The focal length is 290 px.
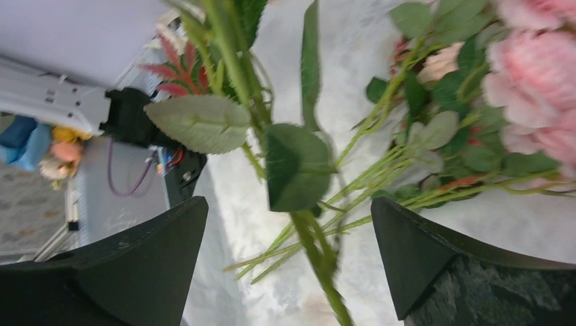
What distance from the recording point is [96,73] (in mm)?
719

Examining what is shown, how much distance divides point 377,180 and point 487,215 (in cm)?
10.7

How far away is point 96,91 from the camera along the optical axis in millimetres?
412

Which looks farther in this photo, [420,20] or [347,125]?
[347,125]

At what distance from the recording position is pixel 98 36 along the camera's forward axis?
64.4cm

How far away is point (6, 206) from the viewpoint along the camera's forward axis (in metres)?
1.776

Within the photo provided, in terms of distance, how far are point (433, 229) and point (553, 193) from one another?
8.80 inches

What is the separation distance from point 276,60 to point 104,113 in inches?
10.28

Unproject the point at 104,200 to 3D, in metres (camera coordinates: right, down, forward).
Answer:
(-0.449, 0.081, 0.704)

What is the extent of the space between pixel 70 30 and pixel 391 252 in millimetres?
775

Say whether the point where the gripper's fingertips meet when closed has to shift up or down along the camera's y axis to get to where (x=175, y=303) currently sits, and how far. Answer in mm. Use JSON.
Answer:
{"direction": "down", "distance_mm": 33}

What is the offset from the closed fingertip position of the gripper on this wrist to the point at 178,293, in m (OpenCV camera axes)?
(-0.042, 0.031, -0.037)

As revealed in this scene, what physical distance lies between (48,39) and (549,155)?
0.849 meters

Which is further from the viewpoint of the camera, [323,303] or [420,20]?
[323,303]

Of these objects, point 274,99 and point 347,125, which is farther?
point 274,99

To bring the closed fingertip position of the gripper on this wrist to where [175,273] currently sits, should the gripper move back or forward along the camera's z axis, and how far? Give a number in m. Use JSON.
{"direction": "back", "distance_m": 0.040}

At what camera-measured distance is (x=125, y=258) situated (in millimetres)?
77

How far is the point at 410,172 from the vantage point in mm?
314

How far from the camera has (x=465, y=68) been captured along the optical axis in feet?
0.797

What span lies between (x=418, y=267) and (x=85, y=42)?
31.67 inches

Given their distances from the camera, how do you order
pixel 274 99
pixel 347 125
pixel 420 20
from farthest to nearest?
pixel 274 99
pixel 347 125
pixel 420 20

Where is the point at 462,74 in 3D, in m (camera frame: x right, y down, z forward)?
(0.145, -0.077, 0.245)

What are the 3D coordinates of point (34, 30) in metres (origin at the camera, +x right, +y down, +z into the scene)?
(-0.519, -0.276, 0.588)

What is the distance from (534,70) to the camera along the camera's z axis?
0.607ft

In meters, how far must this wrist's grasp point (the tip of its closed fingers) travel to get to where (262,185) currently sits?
0.282

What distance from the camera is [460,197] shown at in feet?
0.879

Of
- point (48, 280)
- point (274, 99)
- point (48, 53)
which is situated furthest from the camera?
point (48, 53)
